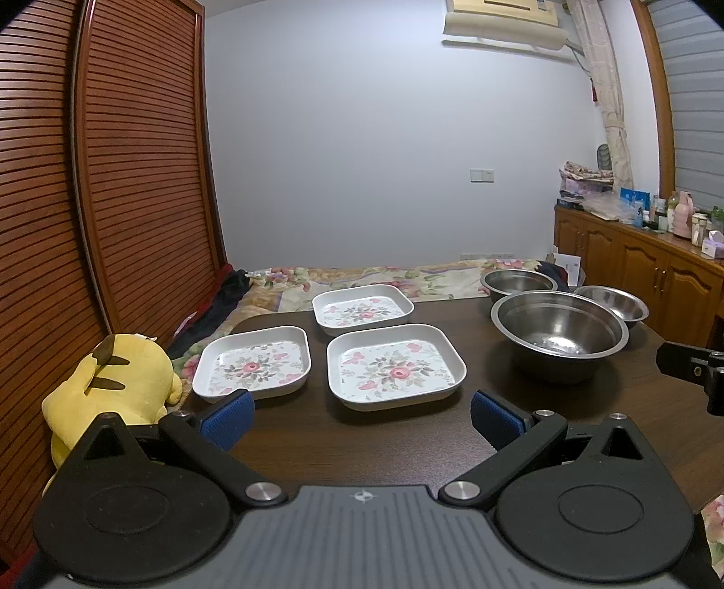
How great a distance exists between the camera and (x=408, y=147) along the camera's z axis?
6.544ft

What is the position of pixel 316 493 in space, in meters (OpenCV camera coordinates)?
(-0.010, 0.035, 0.060)

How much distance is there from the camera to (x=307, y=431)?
312mm

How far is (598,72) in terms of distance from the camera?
138.0 centimetres

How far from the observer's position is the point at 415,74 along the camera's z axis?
1782mm

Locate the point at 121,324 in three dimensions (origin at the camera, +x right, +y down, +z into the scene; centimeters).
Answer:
(-67.9, 2.6, 75.0)

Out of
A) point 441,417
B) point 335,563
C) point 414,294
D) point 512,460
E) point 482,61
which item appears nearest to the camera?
point 335,563

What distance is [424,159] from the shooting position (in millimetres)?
2024

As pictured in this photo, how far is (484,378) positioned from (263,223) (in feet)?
7.064

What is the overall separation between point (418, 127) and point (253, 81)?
1172 mm

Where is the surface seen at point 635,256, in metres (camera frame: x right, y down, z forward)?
(1.329, -0.290, 1.272)

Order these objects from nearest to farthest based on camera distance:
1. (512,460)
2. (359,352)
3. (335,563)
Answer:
(335,563), (512,460), (359,352)

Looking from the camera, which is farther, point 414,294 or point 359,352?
point 414,294

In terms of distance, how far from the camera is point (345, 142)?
6.518 ft

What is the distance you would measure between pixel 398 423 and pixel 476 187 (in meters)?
2.136

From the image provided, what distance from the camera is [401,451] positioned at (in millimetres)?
280

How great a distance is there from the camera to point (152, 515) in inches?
1.76

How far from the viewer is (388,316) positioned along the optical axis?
52.5 cm

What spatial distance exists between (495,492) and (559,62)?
280.4 centimetres

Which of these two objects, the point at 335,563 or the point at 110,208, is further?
the point at 110,208

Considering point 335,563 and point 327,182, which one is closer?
point 335,563

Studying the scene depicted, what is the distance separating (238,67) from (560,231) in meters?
2.548

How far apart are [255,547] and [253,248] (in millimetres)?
2430
